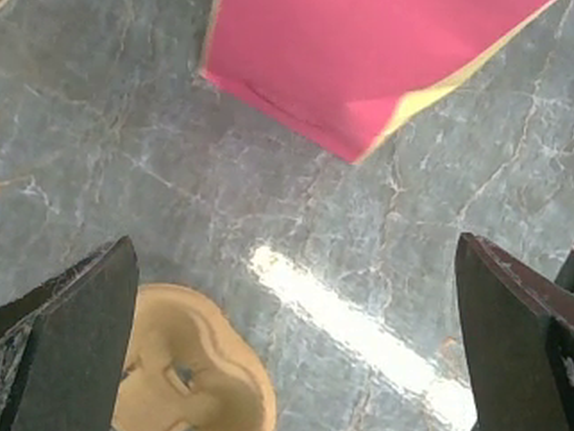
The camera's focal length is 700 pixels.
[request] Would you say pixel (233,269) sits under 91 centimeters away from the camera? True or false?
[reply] true
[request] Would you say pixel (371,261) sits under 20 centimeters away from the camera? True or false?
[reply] false
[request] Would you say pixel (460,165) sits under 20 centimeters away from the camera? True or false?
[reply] false
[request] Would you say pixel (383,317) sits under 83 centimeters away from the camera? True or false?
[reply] true
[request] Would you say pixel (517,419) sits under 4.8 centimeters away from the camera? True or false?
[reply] false
